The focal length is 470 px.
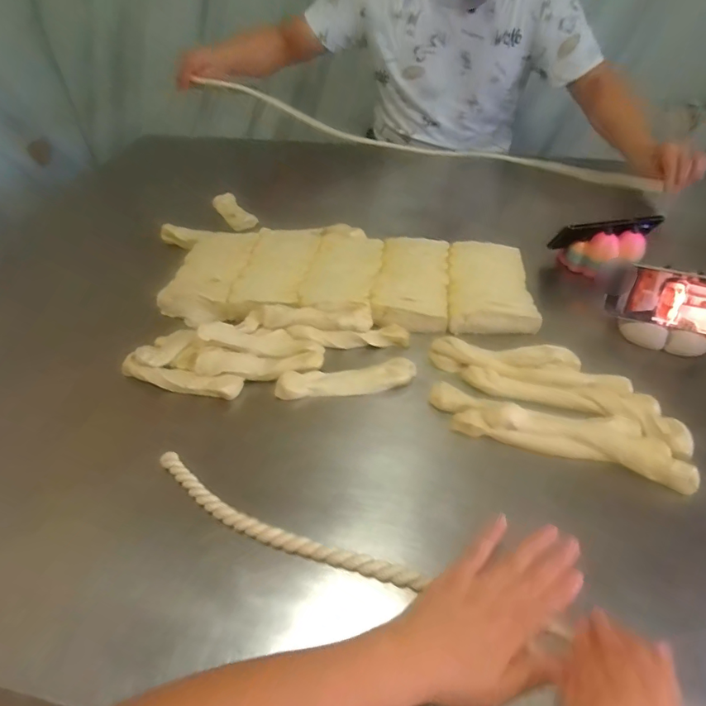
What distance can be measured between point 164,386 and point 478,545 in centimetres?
39.7

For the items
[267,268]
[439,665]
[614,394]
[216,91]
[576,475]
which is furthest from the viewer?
[216,91]

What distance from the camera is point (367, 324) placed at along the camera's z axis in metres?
0.649

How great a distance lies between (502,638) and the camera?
14.18 inches

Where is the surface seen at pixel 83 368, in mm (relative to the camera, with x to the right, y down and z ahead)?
(-494, 28, 865)

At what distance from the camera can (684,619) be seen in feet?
1.271

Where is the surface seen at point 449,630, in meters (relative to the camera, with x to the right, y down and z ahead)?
(0.073, 0.210, 0.358)

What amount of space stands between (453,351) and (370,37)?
0.938 meters

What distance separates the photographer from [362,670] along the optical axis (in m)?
0.333

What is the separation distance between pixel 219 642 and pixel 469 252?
0.607 m

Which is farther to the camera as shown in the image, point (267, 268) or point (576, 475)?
point (267, 268)

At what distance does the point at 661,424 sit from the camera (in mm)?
517

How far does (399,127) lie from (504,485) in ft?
3.435

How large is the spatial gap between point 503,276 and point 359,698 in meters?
0.555

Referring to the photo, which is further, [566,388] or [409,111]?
[409,111]

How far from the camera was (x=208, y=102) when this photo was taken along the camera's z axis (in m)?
1.651

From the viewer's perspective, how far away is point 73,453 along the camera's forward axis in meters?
0.926

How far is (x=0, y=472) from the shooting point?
0.824 meters

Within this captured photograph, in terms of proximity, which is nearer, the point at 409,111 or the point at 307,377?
the point at 307,377

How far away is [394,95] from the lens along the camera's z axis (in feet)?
3.959

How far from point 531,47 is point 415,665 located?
1.264 metres

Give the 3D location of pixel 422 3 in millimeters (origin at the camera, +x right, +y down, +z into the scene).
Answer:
(158, -791, 1068)

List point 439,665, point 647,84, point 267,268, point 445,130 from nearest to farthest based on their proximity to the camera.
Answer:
point 439,665, point 267,268, point 445,130, point 647,84
